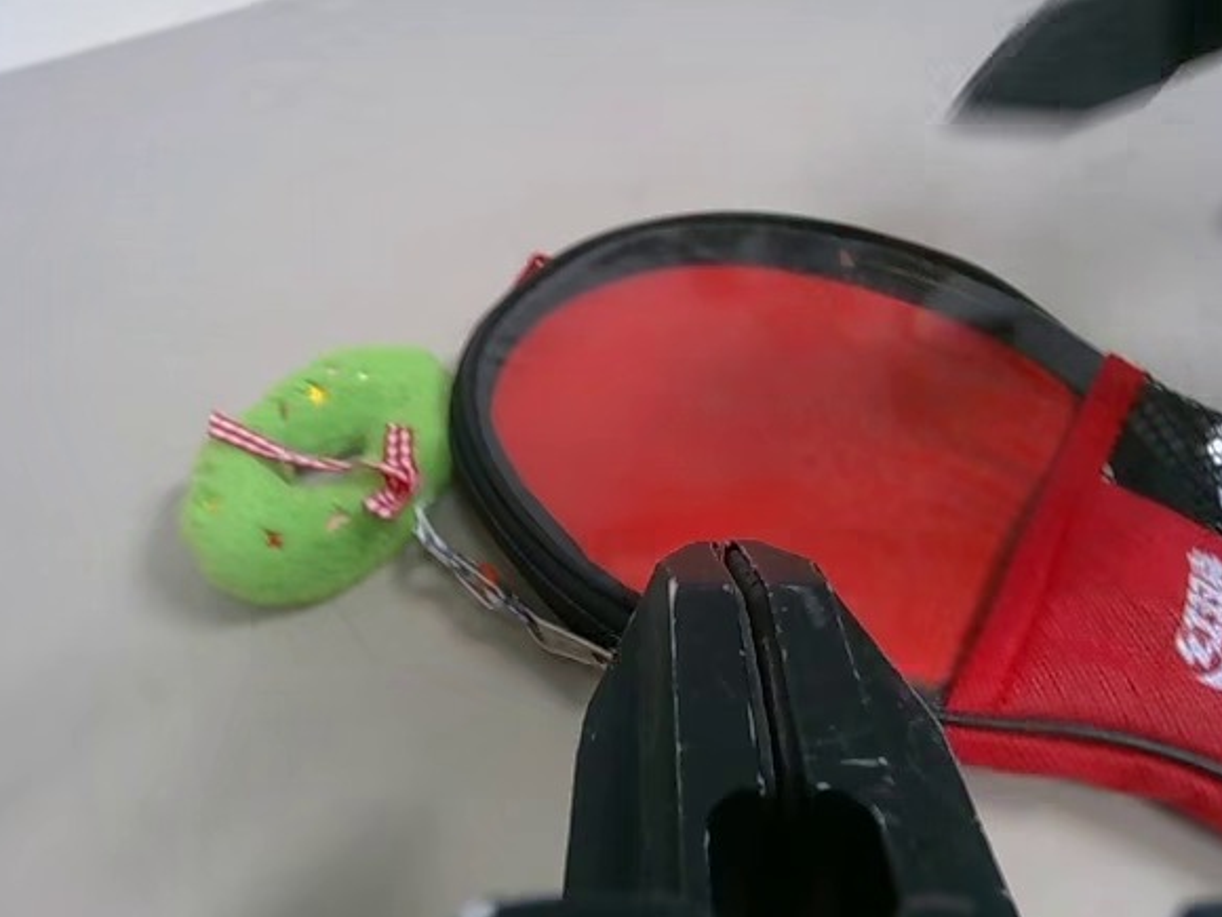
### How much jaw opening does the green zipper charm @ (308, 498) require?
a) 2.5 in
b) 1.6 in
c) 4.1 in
a

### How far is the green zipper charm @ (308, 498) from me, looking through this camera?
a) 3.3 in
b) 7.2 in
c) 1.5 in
b

